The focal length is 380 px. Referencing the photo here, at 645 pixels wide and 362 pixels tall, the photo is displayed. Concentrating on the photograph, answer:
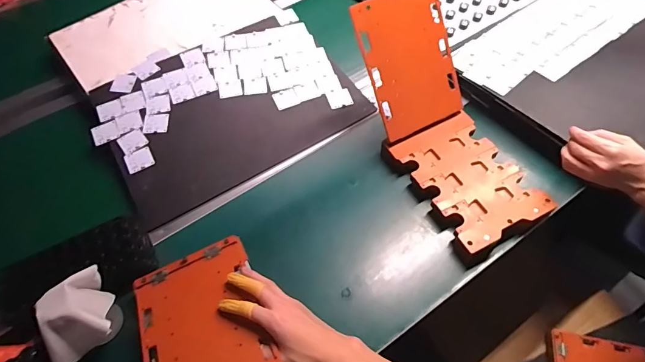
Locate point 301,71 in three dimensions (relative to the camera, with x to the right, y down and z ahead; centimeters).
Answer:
(-4.6, -23.3, 80.6)

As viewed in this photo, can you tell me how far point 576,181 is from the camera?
65.1 cm

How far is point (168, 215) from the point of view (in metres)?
0.647

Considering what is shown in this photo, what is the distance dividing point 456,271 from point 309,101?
0.430 meters

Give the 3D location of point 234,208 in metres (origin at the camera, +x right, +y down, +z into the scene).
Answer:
(-0.150, 0.047, 0.648)

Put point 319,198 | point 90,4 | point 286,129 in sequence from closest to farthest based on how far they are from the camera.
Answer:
1. point 319,198
2. point 286,129
3. point 90,4

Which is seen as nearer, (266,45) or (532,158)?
(532,158)

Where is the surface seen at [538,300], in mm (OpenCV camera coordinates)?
(487, 271, 856)

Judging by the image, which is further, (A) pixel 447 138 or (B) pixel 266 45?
(B) pixel 266 45

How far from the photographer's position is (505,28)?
793 mm

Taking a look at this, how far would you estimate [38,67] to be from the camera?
115.9cm

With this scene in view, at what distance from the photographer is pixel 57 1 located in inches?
43.32

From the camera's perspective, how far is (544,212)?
0.593 metres

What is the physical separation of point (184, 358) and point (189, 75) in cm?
56.7

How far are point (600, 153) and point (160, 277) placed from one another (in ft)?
2.148

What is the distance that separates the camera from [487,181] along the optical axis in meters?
0.629

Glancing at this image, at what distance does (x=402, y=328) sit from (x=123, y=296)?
41.7cm

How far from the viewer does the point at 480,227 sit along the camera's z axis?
585 mm

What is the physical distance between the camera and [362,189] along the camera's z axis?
0.682m

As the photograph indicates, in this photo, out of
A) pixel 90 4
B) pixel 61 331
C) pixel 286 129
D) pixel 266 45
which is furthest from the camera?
pixel 90 4

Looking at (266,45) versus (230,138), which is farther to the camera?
(266,45)

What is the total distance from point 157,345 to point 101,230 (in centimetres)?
21.8

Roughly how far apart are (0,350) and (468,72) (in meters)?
0.868
